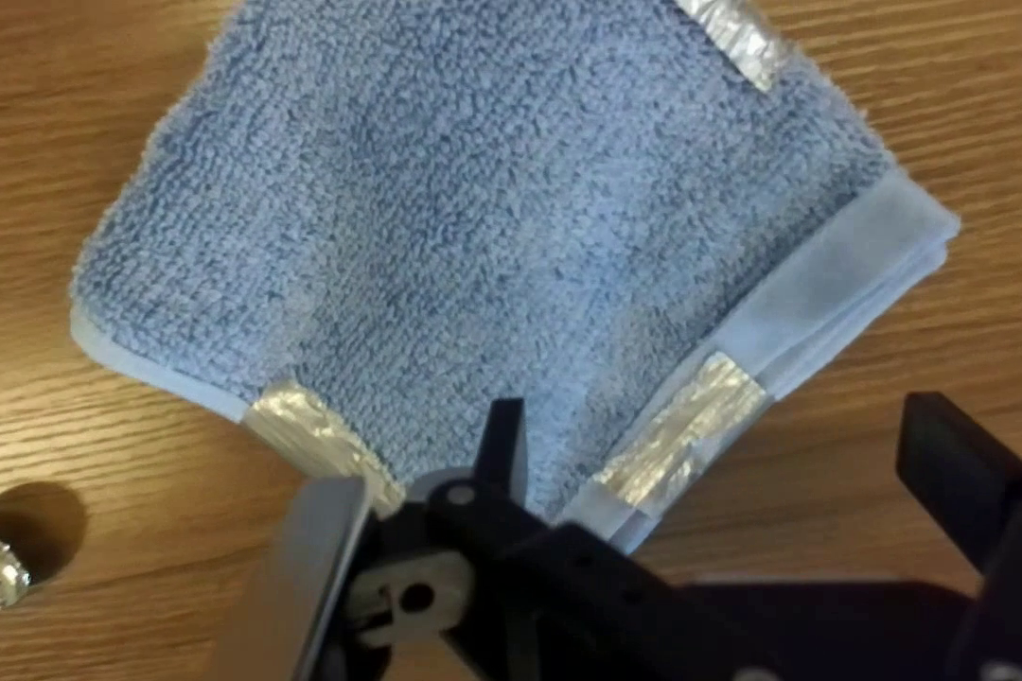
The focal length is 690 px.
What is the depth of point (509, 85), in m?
0.16
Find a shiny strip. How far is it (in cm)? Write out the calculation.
Pixel: (720, 403)
Endpoints: (624, 500), (746, 373)
Span in the image = sqrt((746 - 624)^2 + (500 - 373)^2) = 176 px
Real span: about 5.1 cm
Depth = focal length * real span / span in the image = 690 * 5.1 / 176 = 20.0 cm
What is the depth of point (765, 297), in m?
0.18
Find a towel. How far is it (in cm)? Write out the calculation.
Pixel: (476, 201)
Endpoints: (182, 99), (843, 345)
Span in the image = sqrt((843 - 182)^2 + (345 - 99)^2) = 705 px
Real span: about 17.9 cm
Depth = focal length * real span / span in the image = 690 * 17.9 / 705 = 17.5 cm
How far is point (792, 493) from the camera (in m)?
0.23
